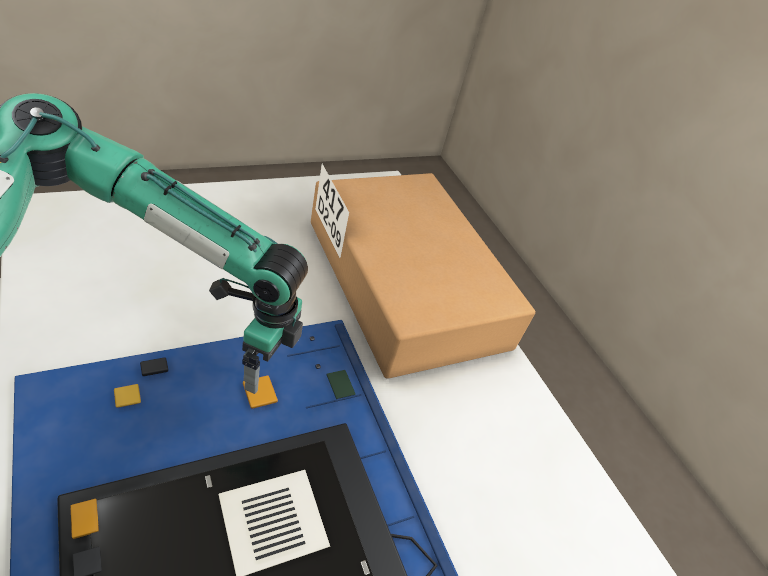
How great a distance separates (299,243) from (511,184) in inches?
64.21

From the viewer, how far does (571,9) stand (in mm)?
2232

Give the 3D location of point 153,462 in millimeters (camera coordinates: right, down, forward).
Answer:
(-370, 280, 911)

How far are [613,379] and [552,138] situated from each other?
3.404 ft

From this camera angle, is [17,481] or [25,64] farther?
[25,64]

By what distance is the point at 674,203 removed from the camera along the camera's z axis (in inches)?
76.30

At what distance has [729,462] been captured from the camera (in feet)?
6.189

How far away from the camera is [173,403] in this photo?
99.1 cm

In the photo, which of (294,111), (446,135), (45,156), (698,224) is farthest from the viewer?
(446,135)

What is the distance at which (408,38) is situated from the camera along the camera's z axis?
105.29 inches

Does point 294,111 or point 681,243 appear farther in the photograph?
point 294,111

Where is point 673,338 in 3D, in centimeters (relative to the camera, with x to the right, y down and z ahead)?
(102.9, 17.9, 201.7)

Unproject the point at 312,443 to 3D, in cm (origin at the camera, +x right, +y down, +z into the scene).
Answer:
(-12.3, 26.8, 97.9)

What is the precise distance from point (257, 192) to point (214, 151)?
4.527 ft

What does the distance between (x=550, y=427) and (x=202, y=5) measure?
2.061 m

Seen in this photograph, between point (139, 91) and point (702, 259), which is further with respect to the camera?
point (139, 91)

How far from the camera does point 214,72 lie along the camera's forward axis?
7.998ft

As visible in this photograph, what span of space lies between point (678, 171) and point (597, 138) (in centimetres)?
38.7

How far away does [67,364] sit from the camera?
1.011 metres

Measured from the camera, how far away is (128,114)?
7.953 ft

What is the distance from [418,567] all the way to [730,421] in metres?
1.466

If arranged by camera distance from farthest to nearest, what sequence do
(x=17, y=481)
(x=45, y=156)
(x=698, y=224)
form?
(x=698, y=224) → (x=17, y=481) → (x=45, y=156)

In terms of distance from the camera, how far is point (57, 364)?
3.305 feet
